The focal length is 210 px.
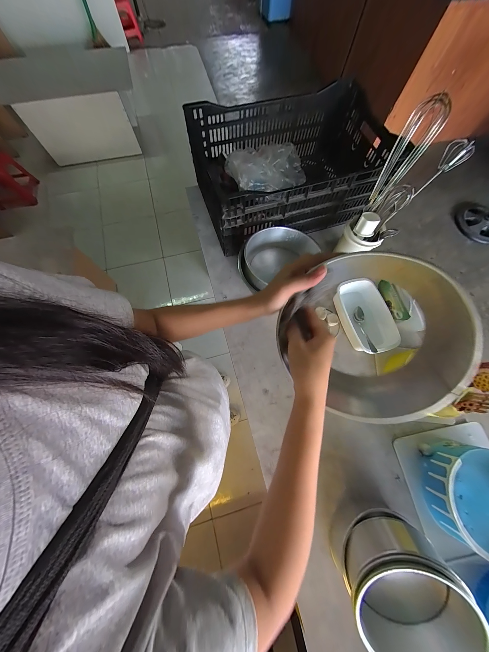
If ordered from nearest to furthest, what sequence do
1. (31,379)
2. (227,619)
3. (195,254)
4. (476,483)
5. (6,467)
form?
(6,467)
(31,379)
(227,619)
(476,483)
(195,254)

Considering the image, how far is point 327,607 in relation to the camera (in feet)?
1.57

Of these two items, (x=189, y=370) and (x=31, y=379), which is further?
(x=189, y=370)

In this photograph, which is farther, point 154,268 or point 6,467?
point 154,268

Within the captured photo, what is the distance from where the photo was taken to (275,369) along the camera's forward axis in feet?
2.01

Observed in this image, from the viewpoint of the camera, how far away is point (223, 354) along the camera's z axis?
131.1cm

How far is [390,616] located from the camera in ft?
1.31

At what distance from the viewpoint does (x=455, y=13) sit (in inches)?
49.33

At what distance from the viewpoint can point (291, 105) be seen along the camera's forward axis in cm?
72.2

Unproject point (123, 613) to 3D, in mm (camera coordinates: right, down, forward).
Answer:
(-82, 195, 140)

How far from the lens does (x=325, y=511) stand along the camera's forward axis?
1.685 feet

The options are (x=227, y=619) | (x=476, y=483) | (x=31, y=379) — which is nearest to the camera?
(x=31, y=379)

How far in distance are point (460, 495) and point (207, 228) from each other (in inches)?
40.17

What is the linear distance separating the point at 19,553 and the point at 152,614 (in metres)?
0.11

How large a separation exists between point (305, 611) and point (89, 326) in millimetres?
794

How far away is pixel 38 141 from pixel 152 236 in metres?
1.03

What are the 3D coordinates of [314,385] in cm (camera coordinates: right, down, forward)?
(7.8, 6.7, 23.0)

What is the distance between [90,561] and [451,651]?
25.27 inches

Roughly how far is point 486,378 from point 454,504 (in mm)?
293

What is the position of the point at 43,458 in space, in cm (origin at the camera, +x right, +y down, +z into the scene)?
(-12.7, 8.4, 13.0)

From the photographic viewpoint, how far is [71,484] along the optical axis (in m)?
0.14

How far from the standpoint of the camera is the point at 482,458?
0.49 metres

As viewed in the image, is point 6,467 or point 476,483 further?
point 476,483
